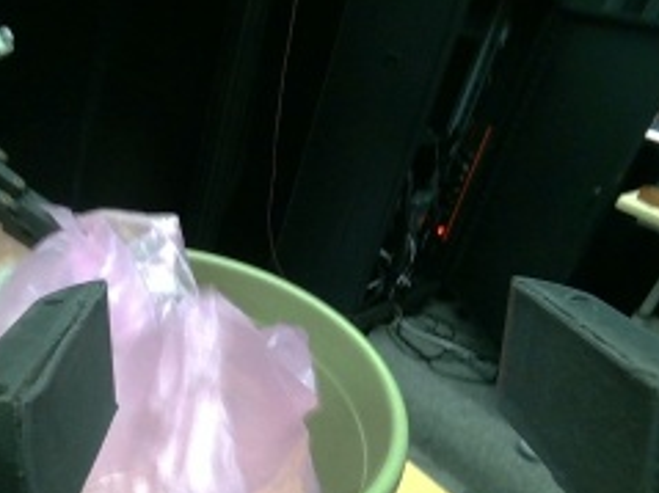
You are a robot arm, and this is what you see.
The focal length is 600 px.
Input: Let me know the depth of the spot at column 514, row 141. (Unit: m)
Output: 1.96
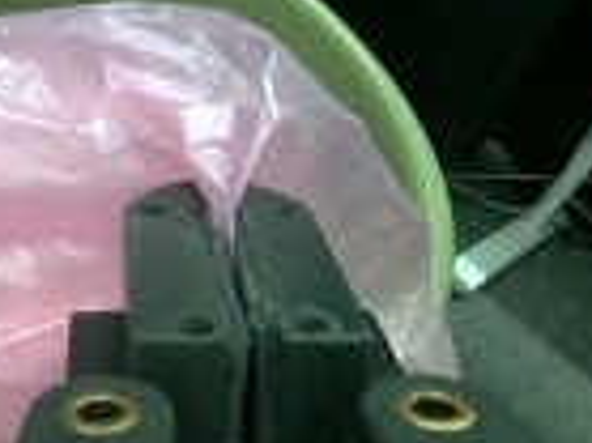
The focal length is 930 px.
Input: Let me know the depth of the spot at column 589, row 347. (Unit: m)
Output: 1.83
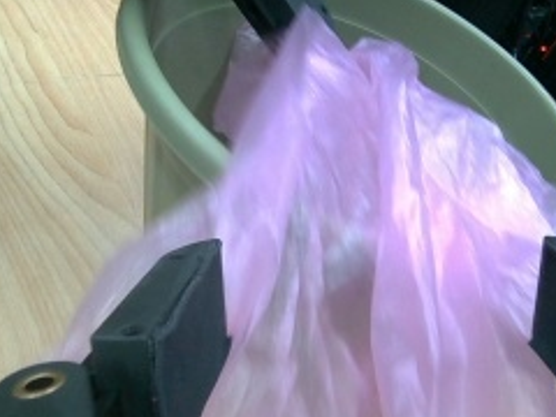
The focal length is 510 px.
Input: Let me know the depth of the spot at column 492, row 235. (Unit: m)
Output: 0.14
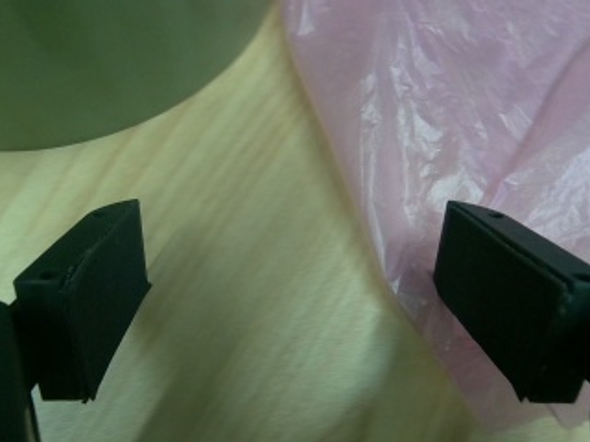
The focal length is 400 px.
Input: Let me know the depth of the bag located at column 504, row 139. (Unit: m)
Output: 0.13
